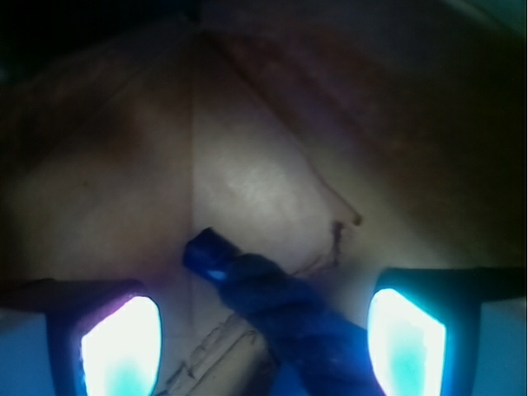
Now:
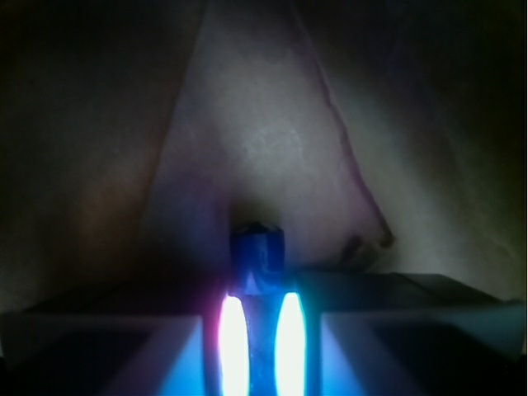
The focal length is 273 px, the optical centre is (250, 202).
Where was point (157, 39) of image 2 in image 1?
[169, 131]
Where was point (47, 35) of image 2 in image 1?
[89, 146]
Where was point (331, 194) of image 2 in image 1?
[312, 199]
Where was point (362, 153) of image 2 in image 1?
[324, 166]
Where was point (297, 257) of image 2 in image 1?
[302, 248]
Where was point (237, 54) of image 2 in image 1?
[224, 127]
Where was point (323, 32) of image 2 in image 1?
[275, 96]
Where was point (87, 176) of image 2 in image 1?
[145, 235]
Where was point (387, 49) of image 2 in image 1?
[320, 94]
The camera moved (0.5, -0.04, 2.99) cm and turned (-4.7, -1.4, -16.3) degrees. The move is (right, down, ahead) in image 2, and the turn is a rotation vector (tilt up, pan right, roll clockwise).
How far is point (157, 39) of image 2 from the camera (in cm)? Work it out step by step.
Same point in image 1: (169, 131)
Lens distortion: too large to triangulate
Estimated depth ≈ 6.2 cm
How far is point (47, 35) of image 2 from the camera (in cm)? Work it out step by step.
Same point in image 1: (89, 146)
Lens distortion: too large to triangulate
Estimated depth ≈ 6.0 cm
